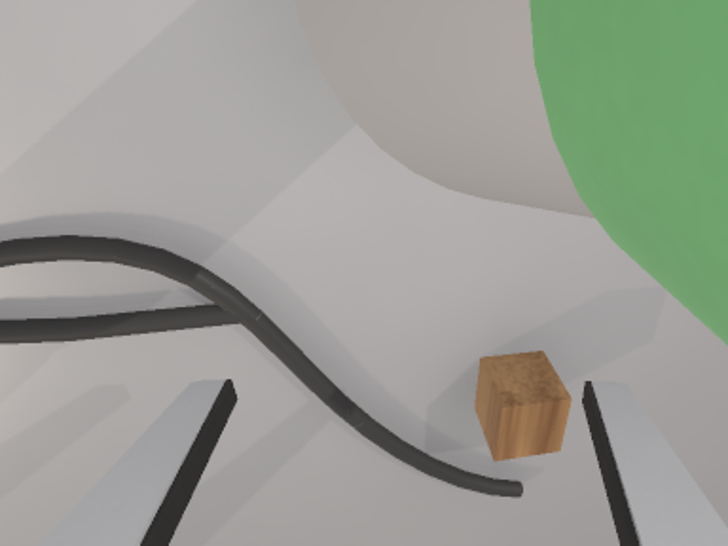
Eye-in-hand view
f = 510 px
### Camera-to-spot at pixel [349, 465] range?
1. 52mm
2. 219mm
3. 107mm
2.

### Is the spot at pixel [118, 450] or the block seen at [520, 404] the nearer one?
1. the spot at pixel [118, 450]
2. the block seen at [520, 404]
2.

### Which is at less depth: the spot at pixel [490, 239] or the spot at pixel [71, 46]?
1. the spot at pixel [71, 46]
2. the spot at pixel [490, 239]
1.

